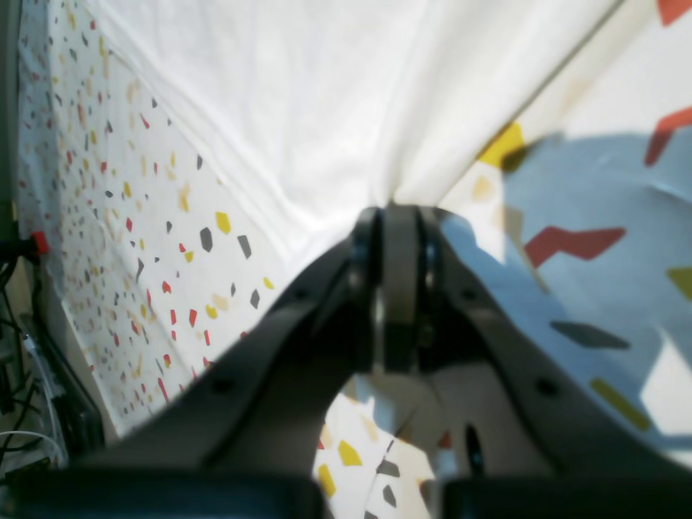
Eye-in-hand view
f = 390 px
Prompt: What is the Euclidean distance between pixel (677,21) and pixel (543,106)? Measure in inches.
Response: 1.2

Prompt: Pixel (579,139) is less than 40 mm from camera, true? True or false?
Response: False

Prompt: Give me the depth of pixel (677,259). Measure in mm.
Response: 79

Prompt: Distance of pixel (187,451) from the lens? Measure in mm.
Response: 54

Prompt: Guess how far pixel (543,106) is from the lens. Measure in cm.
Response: 9.2

